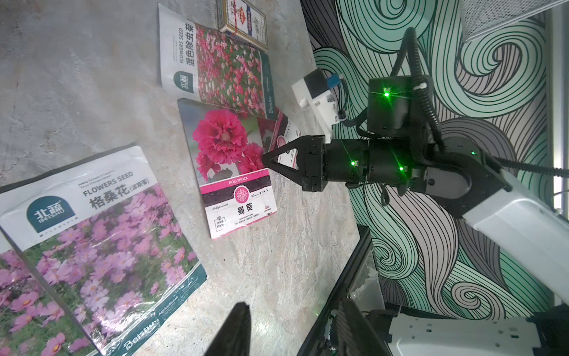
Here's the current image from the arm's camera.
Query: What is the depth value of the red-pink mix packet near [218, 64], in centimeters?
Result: 33.7 centimeters
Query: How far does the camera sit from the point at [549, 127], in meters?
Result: 0.410 meters
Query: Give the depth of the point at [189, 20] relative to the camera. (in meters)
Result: 0.311 meters
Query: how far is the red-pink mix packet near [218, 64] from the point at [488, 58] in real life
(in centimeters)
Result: 50.5 centimeters
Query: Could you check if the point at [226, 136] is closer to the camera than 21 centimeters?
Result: no
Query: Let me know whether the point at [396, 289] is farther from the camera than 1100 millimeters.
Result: no
